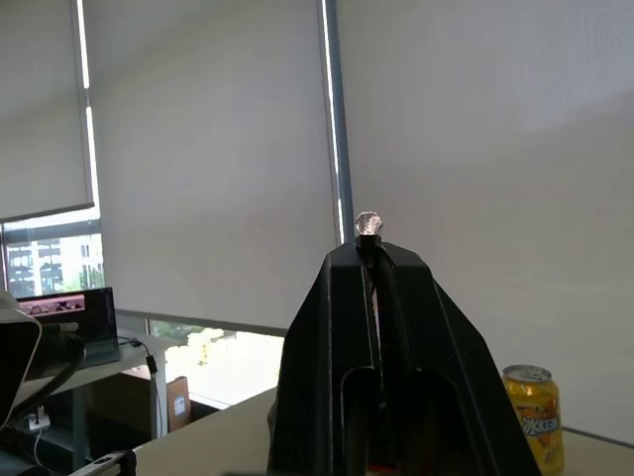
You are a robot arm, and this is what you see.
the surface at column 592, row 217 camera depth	56.3 cm
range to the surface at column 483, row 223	66.5 cm
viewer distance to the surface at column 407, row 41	72.9 cm
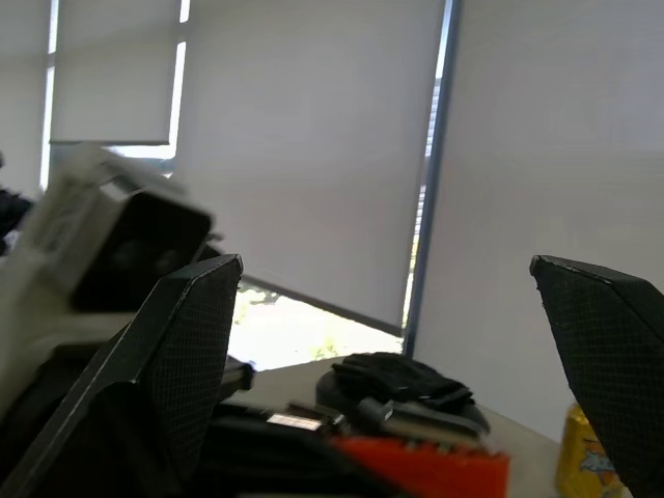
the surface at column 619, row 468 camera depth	7.2 cm
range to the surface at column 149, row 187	11.9 cm
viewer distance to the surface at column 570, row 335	8.8 cm
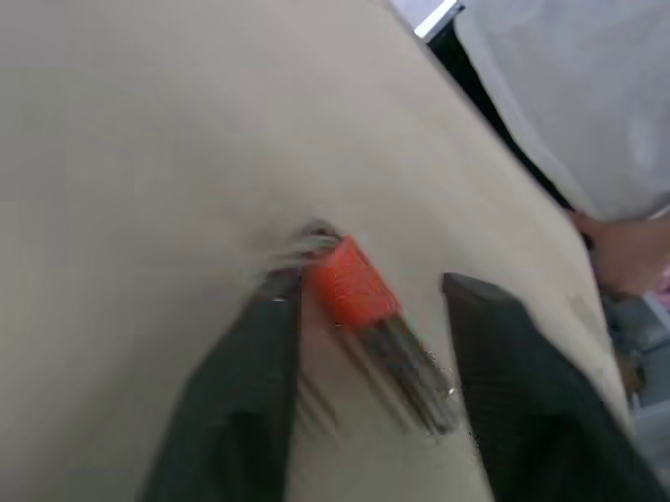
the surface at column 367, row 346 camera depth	11.1 cm
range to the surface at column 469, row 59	56.1 cm
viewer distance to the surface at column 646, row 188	50.3 cm
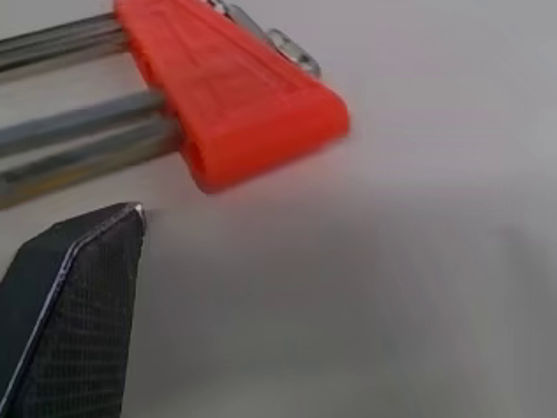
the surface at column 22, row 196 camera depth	11.6 cm
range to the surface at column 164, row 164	12.9 cm
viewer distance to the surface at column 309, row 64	15.5 cm
